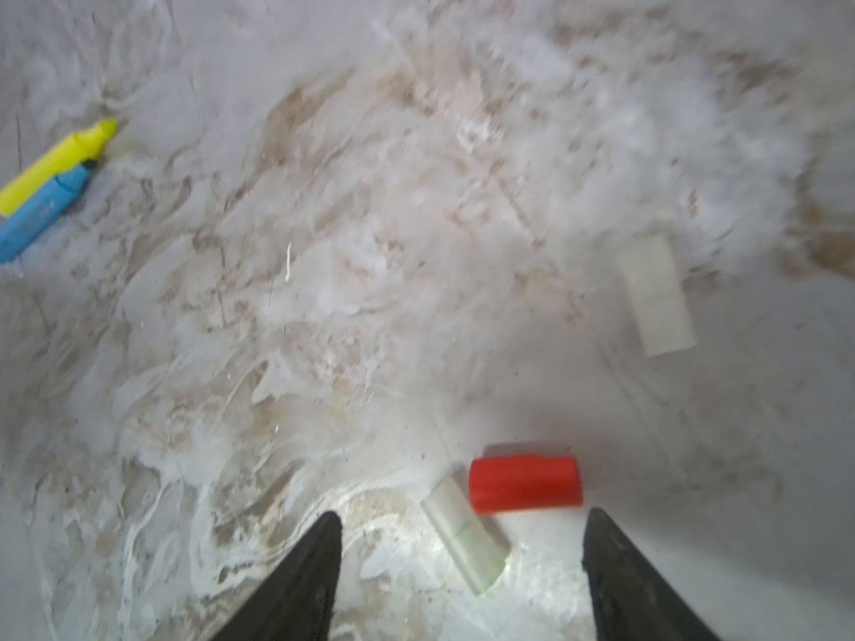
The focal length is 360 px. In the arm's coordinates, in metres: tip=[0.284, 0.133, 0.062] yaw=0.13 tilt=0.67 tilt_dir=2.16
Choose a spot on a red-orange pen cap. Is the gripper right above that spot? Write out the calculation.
Red-orange pen cap: pixel (526, 482)
Going straight down, the gripper lands at: (499, 490)
Error right in the image ≈ 0.009 m
Error up in the image ≈ 0.003 m
Image right, in the arm's axes = (cos(yaw), sin(yaw)) = (cos(0.13), sin(0.13)) = (0.992, 0.130)
Image up, in the arm's axes = (-sin(yaw), cos(yaw)) = (-0.130, 0.992)
Move = error right × image right + error up × image up = 0.009 × (0.992, 0.130) + 0.003 × (-0.130, 0.992) = (0.009, 0.004) m
Goal = tip + move = (0.284, 0.133) + (0.009, 0.004) = (0.293, 0.137) m
Distance to move = √(0.009² + 0.004²) = 0.010 m
Lined up (within 0.02 m)? 0.010 < 0.02, so yes
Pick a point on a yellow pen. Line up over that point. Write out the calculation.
Yellow pen: pixel (55, 166)
Going straight down, the gripper lands at: (499, 490)
Error right in the image ≈ -0.290 m
Error up in the image ≈ 0.159 m
Image right, in the arm's axes = (cos(yaw), sin(yaw)) = (cos(0.13), sin(0.13)) = (0.992, 0.130)
Image up, in the arm's axes = (-sin(yaw), cos(yaw)) = (-0.130, 0.992)
Move = error right × image right + error up × image up = -0.290 × (0.992, 0.130) + 0.159 × (-0.130, 0.992) = (-0.308, 0.120) m
Goal = tip + move = (0.284, 0.133) + (-0.308, 0.120) = (-0.024, 0.253) m
Distance to move = √((-0.308)² + 0.120²) = 0.331 m
Lined up before the move (within 0.02 m)? 0.331 ≥ 0.02, so no
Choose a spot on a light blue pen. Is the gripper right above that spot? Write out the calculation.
Light blue pen: pixel (36, 217)
Going straight down, the gripper lands at: (499, 490)
Error right in the image ≈ -0.314 m
Error up in the image ≈ 0.131 m
Image right, in the arm's axes = (cos(yaw), sin(yaw)) = (cos(0.13), sin(0.13)) = (0.992, 0.130)
Image up, in the arm's axes = (-sin(yaw), cos(yaw)) = (-0.130, 0.992)
Move = error right × image right + error up × image up = -0.314 × (0.992, 0.130) + 0.131 × (-0.130, 0.992) = (-0.329, 0.089) m
Goal = tip + move = (0.284, 0.133) + (-0.329, 0.089) = (-0.045, 0.222) m
Distance to move = √((-0.329)² + 0.089²) = 0.341 m
Lined up (within 0.02 m)? 0.341 ≥ 0.02, so no
